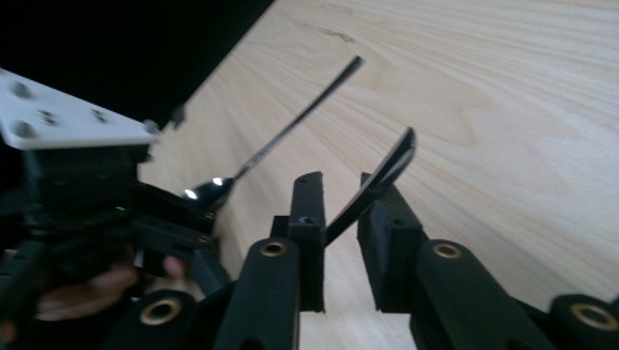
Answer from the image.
distance camera the point at (418, 149)
Answer in cm. Answer in JSON. -> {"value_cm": 16.3}
Guess how far the point at (573, 274) is from the lens. Answer in cm. Answer in JSON. -> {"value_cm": 10.3}
quick check: the point at (459, 47) or the point at (568, 18) closer to cam? Answer in JSON. -> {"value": "point at (568, 18)"}
Find the distance between the point at (308, 244) and the camera. Answer in cm. Answer in JSON. -> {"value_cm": 7.3}
As seen in the photo, which lies farther from the camera: the point at (508, 286) or the point at (329, 149)? Answer in JSON. -> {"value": "point at (329, 149)"}
